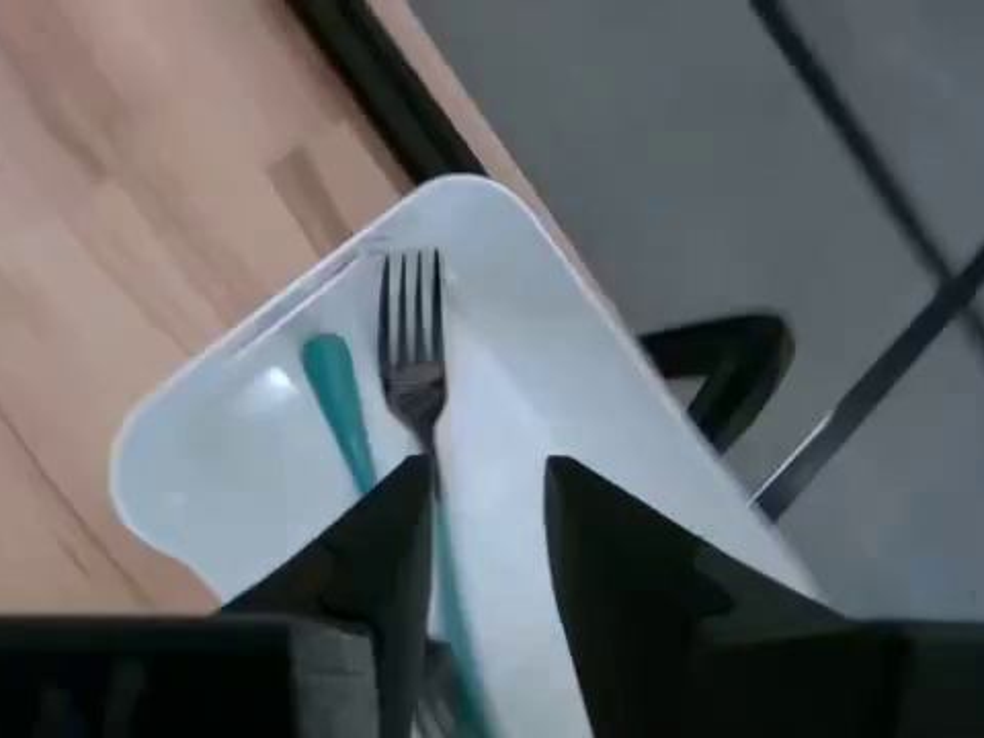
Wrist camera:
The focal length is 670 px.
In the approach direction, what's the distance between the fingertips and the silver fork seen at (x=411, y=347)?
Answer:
14.7 centimetres.
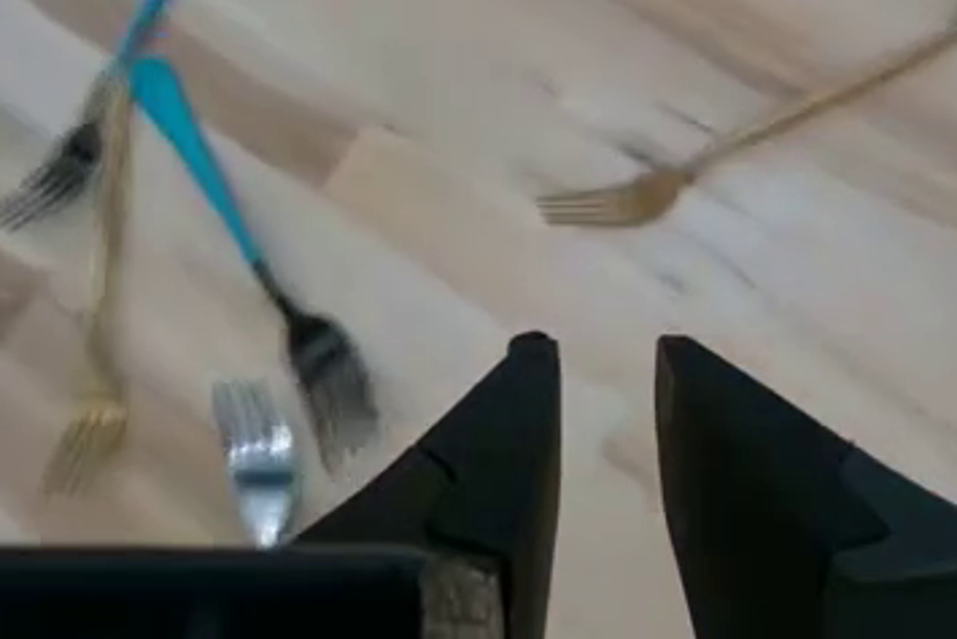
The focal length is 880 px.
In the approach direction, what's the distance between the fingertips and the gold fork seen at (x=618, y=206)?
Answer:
21.4 centimetres.
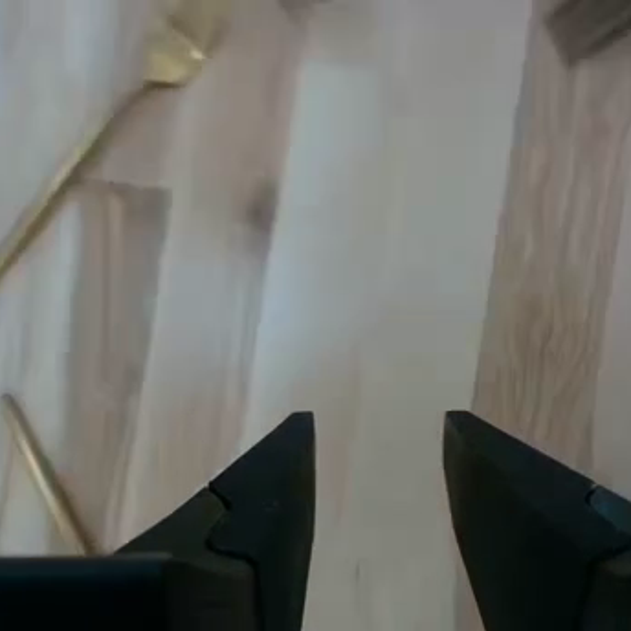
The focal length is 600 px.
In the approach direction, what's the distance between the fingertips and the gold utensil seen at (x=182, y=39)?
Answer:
17.2 centimetres.
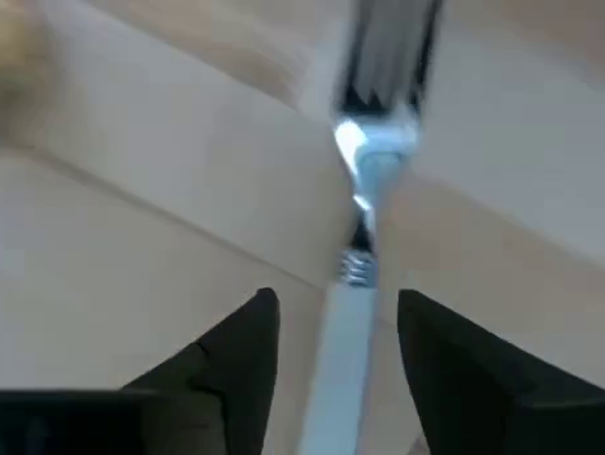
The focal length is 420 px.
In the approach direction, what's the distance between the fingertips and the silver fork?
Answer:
3.3 centimetres.
